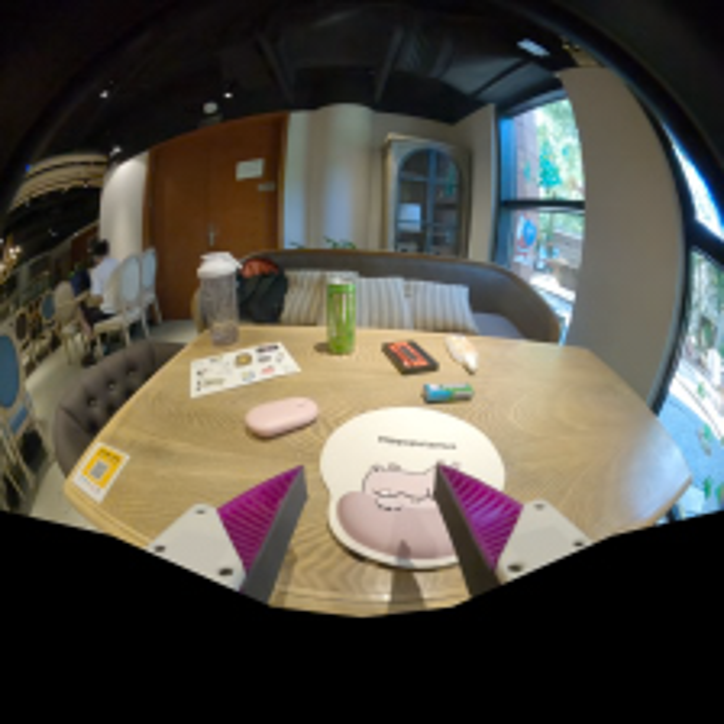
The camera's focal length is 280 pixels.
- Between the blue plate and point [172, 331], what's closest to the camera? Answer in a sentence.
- I don't see a blue plate.
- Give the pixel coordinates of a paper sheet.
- [240, 370]
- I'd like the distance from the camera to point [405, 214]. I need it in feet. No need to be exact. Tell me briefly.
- Roughly 8 feet from the viewpoint.
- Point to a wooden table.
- [567, 405]
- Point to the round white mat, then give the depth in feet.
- [395, 479], 1 foot
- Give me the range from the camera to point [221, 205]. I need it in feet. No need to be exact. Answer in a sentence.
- The depth is 9 feet.
